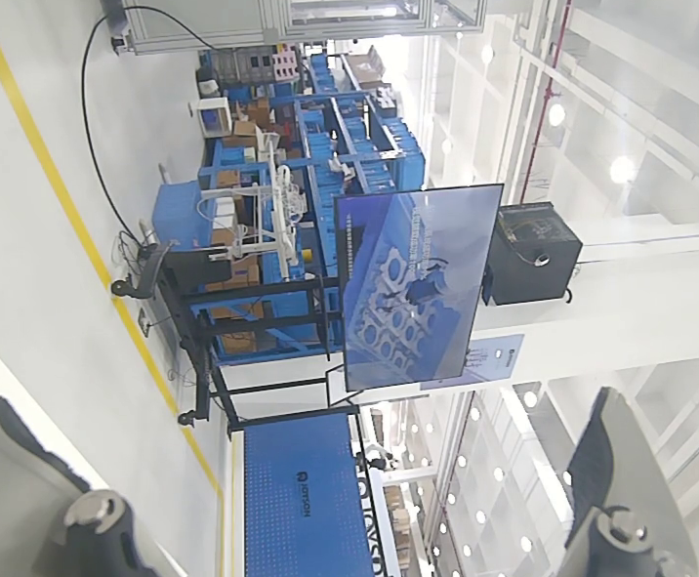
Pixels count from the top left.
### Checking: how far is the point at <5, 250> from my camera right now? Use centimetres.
Roughly 142.1 cm.

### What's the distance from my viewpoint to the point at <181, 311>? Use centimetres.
Roughly 262.7 cm.

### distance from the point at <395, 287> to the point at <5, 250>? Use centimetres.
Roughly 169.8 cm.

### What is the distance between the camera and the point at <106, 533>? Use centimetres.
Roughly 7.6 cm.

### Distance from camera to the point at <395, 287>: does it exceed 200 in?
No.

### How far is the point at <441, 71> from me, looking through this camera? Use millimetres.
Roughly 6511 mm.

